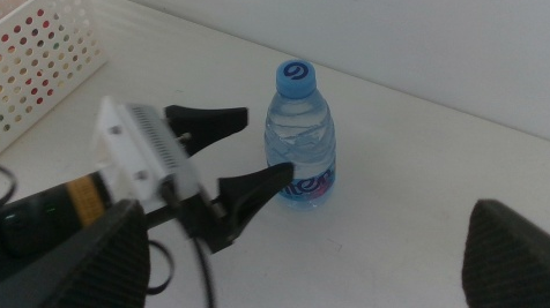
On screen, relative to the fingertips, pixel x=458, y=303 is lower.
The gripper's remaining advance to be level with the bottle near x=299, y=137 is 29.1 centimeters.
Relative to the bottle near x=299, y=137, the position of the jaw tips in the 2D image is lower.
